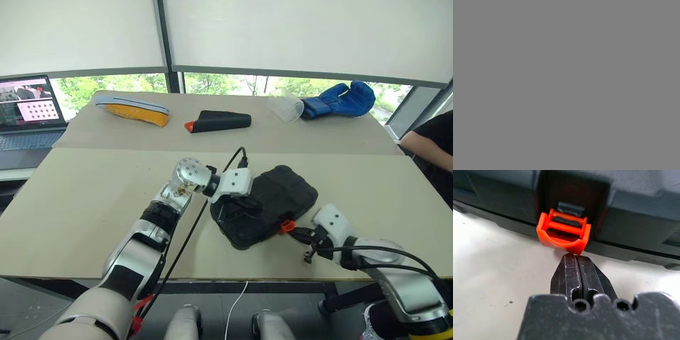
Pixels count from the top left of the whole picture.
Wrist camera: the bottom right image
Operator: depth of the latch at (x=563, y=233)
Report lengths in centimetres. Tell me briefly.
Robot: About 7.6 cm from the camera.
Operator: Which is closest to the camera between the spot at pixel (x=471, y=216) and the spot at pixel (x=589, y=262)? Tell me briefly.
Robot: the spot at pixel (x=589, y=262)
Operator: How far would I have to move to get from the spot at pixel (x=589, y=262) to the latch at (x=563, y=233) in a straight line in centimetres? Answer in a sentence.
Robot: I'd say 2.2 cm.
